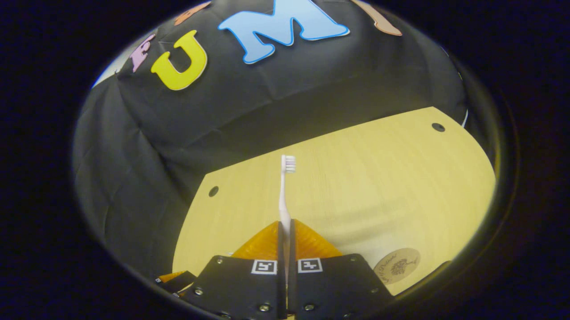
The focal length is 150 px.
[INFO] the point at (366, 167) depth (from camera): 32.4 centimeters
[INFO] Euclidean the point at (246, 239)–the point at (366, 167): 37.1 centimeters
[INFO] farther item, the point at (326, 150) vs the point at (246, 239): the point at (326, 150)
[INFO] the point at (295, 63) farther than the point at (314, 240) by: 23.6 centimeters
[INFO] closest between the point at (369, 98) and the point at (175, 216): the point at (369, 98)
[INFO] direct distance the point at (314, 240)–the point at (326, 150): 37.3 centimeters
